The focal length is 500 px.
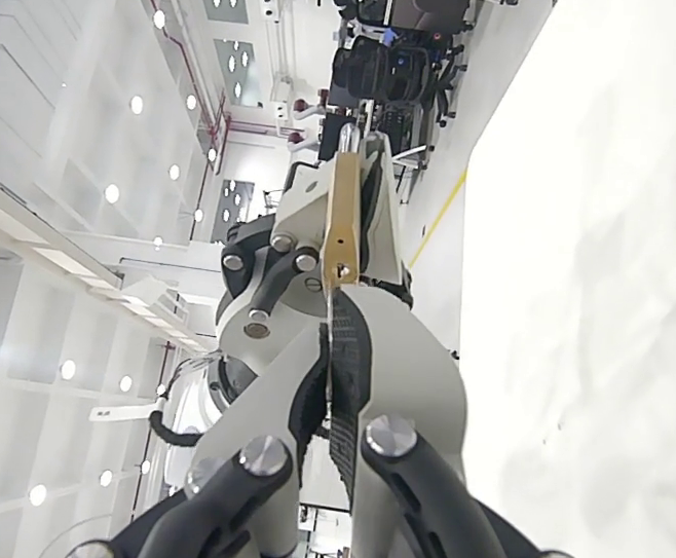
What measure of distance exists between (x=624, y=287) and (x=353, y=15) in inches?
184.97

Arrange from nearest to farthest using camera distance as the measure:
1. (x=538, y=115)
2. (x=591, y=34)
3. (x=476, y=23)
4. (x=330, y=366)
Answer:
(x=330, y=366)
(x=591, y=34)
(x=538, y=115)
(x=476, y=23)

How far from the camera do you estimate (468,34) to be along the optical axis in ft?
13.95

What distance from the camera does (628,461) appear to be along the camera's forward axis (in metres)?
0.25

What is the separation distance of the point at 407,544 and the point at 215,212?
6557 millimetres

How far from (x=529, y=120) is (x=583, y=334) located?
0.725 ft

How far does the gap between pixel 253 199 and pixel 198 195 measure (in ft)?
2.46

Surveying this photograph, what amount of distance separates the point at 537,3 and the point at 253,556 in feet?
10.39

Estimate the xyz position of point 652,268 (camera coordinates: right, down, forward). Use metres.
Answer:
(0.155, -0.005, 0.254)

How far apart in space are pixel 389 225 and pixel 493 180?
38.5 centimetres

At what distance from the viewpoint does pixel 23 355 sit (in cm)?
416.7

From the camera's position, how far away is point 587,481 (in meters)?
0.28

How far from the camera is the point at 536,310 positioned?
379 mm

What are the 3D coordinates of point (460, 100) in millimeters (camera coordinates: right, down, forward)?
(999, -1457, 4204)

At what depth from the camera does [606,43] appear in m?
0.33

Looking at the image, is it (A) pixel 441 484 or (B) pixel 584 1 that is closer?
(A) pixel 441 484

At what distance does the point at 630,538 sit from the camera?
0.23 metres

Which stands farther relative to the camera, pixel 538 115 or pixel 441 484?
pixel 538 115

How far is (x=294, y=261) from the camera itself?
0.19 m

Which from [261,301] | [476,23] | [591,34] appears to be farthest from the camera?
[476,23]

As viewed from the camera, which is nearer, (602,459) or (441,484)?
(441,484)

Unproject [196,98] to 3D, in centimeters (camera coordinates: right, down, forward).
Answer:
(-180.8, -235.1, 638.7)

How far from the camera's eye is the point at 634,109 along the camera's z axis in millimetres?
290
